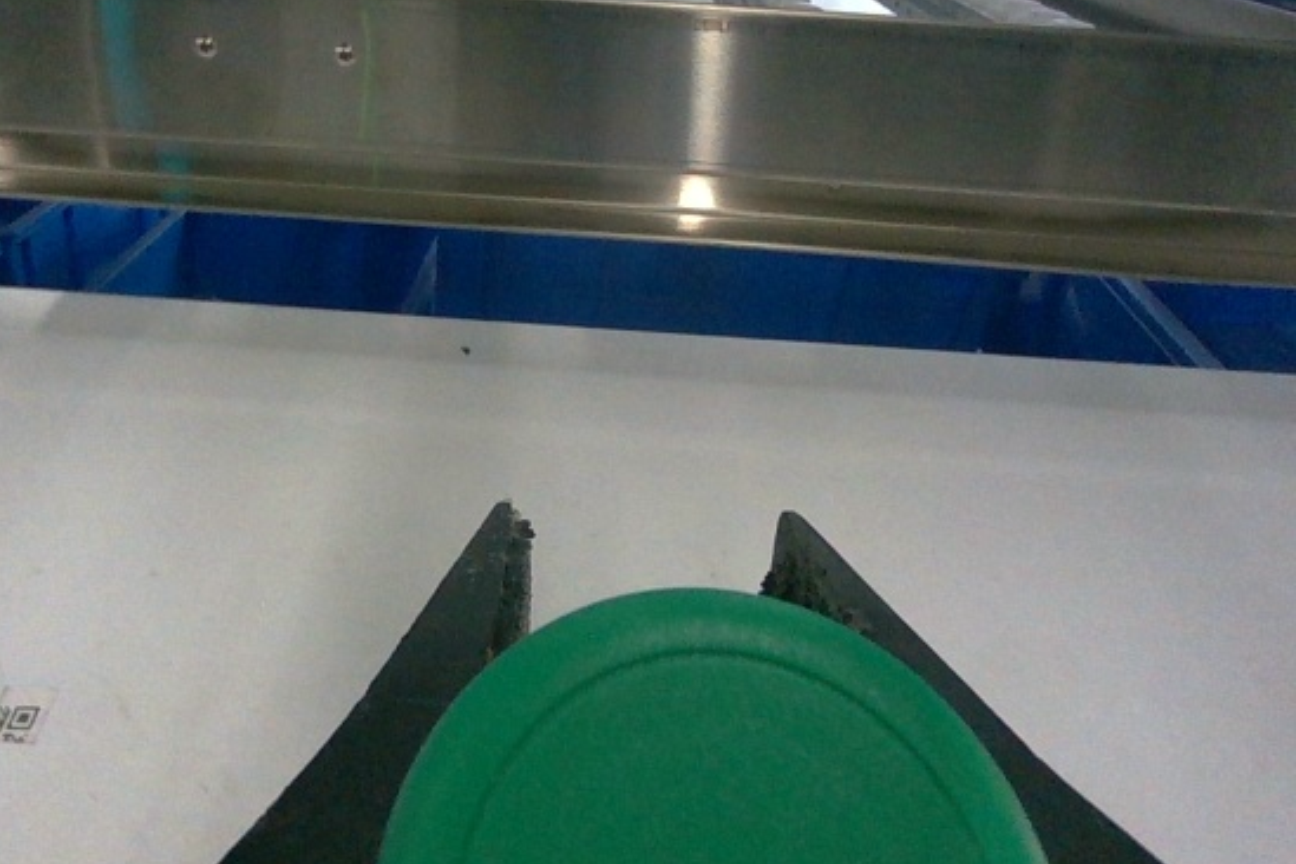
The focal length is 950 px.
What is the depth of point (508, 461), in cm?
41.4
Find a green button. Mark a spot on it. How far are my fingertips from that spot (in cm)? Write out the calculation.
Where the fingertips would meet: pixel (643, 538), depth ≈ 10.1 cm
Green button: pixel (699, 728), depth ≈ 6.3 cm
Forward = object depth - fingertip depth = 6.3 - 10.1 = -3.8 cm
Right of the fingertips ≈ 0.0 cm
Down from the fingertips ≈ 0.4 cm
Straight-line distance = sqrt(forward^2 + right^2 + down^2) = sqrt((-3.8)^2 + 0.0^2 + 0.4^2) = 3.8 cm
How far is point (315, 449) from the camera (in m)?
0.414
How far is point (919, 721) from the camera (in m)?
0.063
